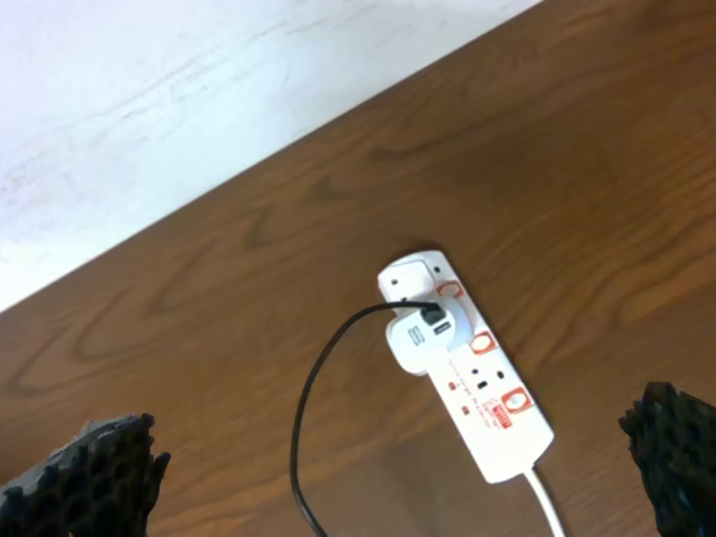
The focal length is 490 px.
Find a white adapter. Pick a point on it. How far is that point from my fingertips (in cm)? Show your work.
Where the fingertips would meet: pixel (373, 443), depth ≈ 9.5 cm
White adapter: pixel (443, 342), depth ≈ 39.1 cm
Forward = object depth - fingertip depth = 39.1 - 9.5 = 29.6 cm
Right of the fingertips ≈ 5.6 cm
Down from the fingertips ≈ 2.7 cm
Straight-line distance = √(forward² + right² + down²) = √(29.6² + 5.6² + 2.7²) = 30.2 cm
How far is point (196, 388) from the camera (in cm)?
49.4
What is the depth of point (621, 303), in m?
0.421
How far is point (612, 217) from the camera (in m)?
0.448
